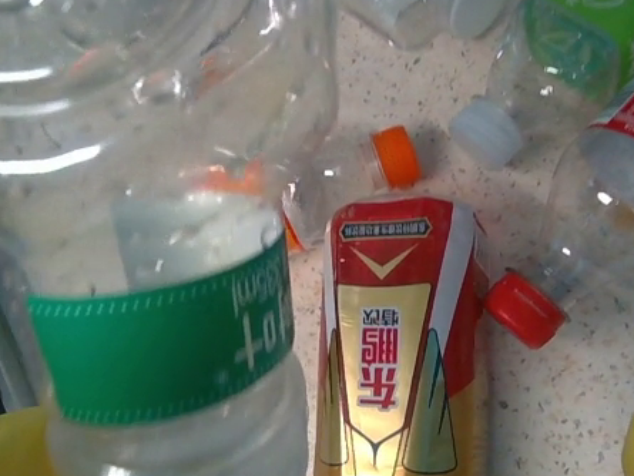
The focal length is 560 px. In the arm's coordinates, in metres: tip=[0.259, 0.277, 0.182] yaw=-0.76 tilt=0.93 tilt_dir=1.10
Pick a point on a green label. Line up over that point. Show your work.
Green label: at (151, 355)
Where the gripper would land: (471, 455)
Error right in the image: about -0.010 m
Error up in the image: about 0.007 m
Image right, in the arm's axes = (cos(yaw), sin(yaw)) = (cos(-0.76), sin(-0.76)) = (0.725, -0.689)
Image up, in the arm's axes = (-sin(yaw), cos(yaw)) = (0.689, 0.725)
Move = error right * image right + error up * image up = -0.010 * (0.725, -0.689) + 0.007 * (0.689, 0.725) = (-0.002, 0.012) m
Goal = tip + move = (0.259, 0.277) + (-0.002, 0.012) = (0.257, 0.289) m
Length of the move = sqrt((-0.002)^2 + 0.012^2) = 0.012 m
Already lined up (within 0.02 m)? 0.012 < 0.02, so yes
